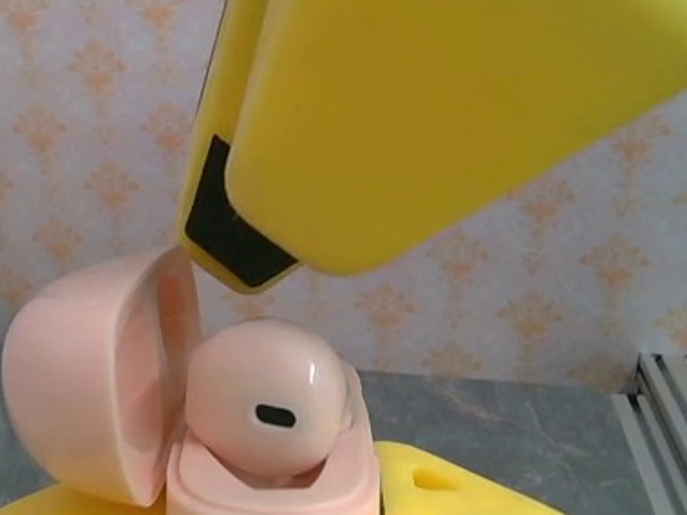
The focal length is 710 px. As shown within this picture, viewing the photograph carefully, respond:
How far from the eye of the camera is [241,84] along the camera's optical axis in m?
0.099

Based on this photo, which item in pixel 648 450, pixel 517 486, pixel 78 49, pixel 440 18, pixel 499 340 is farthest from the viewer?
pixel 499 340

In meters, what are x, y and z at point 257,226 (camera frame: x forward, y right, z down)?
(0.063, -0.008, -0.003)

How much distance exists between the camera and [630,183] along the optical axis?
655mm

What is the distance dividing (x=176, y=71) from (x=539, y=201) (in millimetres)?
361

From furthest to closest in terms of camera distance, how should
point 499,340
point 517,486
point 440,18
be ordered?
1. point 499,340
2. point 517,486
3. point 440,18

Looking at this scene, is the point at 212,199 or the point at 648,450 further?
the point at 648,450

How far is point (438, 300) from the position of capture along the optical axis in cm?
72.5

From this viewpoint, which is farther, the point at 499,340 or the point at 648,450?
the point at 499,340

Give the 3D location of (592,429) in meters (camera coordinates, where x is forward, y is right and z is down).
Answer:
(0.616, 0.203, 0.141)

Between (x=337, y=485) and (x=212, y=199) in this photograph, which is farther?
(x=212, y=199)

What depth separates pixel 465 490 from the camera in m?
0.077

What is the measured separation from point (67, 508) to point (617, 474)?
0.565 m

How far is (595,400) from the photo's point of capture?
0.654 metres

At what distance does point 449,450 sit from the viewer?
0.587 metres

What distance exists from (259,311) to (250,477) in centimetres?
69.7

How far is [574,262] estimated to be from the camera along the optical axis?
2.269ft

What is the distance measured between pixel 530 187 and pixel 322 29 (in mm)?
639

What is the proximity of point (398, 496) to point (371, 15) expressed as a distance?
0.157 ft

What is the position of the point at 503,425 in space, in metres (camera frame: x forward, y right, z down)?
(0.619, 0.132, 0.140)

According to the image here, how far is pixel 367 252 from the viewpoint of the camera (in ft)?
0.204

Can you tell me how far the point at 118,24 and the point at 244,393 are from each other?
0.661m

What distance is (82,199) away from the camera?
0.728 metres
